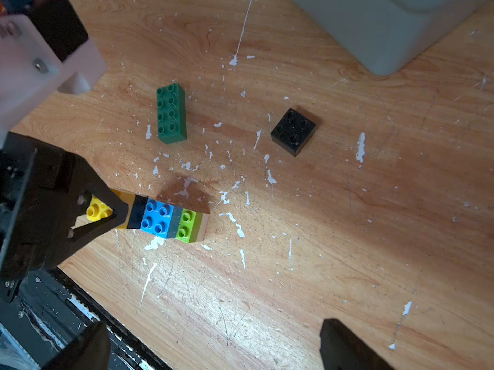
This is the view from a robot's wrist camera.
Input: What sideways direction in this view does the square black brick @ (292, 131) need to be moved for it to be in line with the gripper?
Output: left
Input: Which side should the gripper move toward to decrease its distance from the long dark green brick @ (171, 113)?
Output: left
Input: Would going 0.08 m forward leave the gripper's fingertips short of the square black brick @ (292, 131)?
Output: yes
